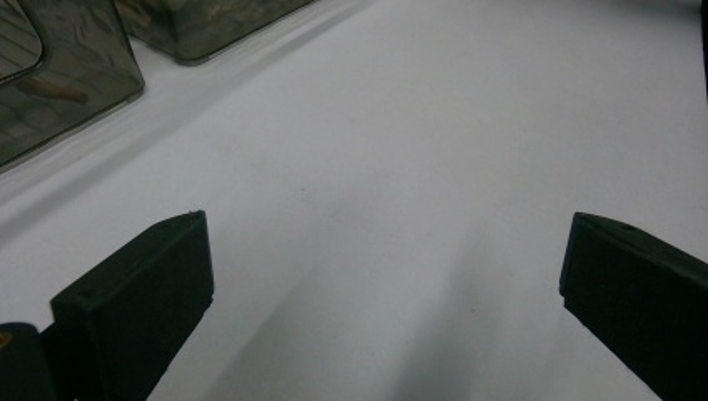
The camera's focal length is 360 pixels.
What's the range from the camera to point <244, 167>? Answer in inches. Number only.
6.2
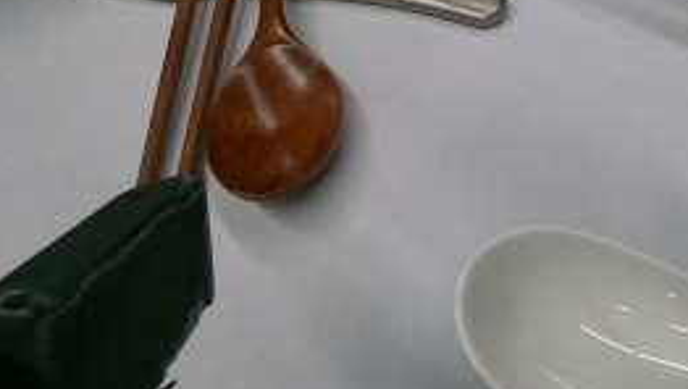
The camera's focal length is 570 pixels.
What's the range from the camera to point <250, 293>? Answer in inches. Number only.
6.1
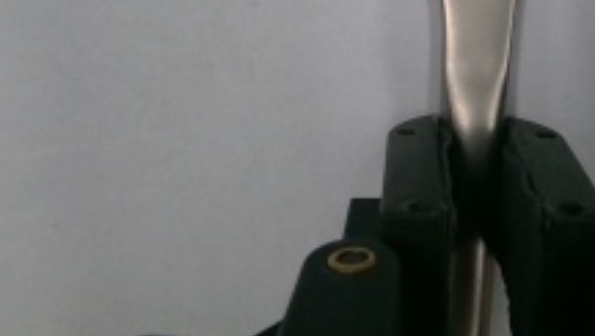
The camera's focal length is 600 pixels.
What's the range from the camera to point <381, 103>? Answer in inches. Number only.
4.0
